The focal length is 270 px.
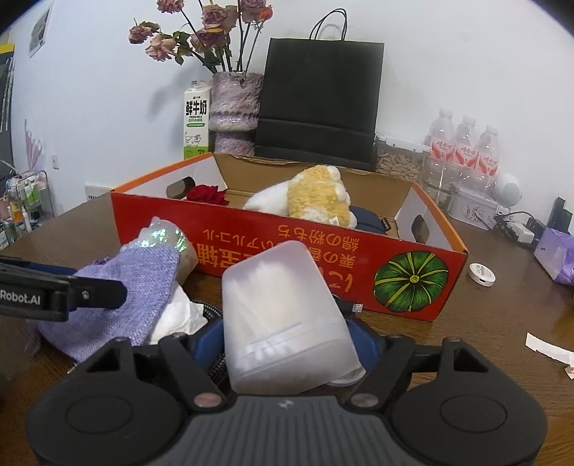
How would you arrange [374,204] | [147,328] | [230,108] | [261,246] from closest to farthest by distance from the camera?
[147,328] → [261,246] → [374,204] → [230,108]

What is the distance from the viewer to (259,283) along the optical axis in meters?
0.14

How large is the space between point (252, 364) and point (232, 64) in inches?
24.69

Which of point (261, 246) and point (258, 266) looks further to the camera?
point (261, 246)

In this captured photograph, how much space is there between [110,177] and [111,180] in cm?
1.2

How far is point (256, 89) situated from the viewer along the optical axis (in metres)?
0.52

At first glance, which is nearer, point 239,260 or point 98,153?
point 239,260

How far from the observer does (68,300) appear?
98 millimetres

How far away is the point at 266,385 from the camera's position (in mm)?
103

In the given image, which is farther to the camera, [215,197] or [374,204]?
[374,204]

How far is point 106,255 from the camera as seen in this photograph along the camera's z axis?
254 millimetres

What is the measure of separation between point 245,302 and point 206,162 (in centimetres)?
32.5

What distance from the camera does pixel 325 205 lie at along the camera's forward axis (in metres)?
0.22

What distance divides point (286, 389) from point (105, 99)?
120.4cm

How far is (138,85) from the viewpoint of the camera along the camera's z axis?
68.2cm

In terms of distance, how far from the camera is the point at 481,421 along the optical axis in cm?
3.9

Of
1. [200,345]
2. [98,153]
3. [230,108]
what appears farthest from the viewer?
[98,153]

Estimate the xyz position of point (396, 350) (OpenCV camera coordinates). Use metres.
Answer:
(0.037, 0.031, 0.081)

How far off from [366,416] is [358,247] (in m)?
0.15

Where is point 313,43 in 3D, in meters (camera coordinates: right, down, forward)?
(0.053, -0.448, 0.416)

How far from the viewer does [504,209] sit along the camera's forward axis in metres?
0.47

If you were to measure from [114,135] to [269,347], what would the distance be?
1.11 metres

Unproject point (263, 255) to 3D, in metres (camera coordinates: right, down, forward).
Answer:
(-0.014, -0.002, 0.155)
